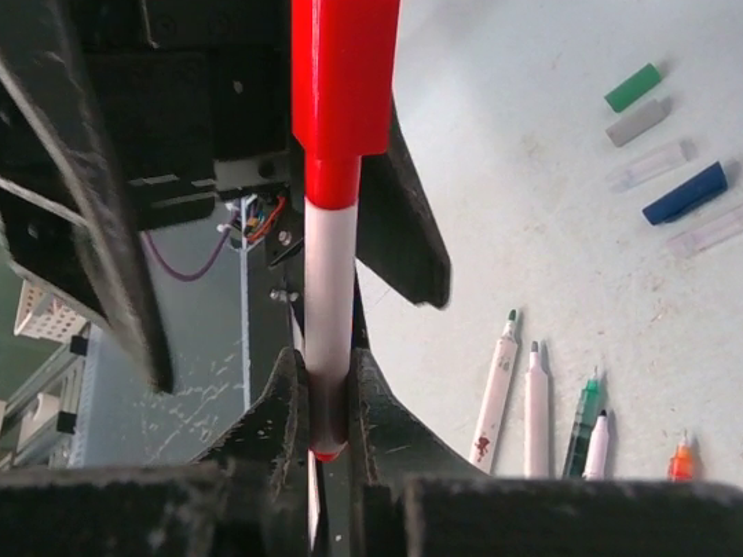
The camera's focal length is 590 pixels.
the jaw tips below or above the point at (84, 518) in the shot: above
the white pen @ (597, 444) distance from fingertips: 203 mm
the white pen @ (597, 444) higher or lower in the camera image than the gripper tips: lower
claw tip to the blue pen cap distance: 250 mm
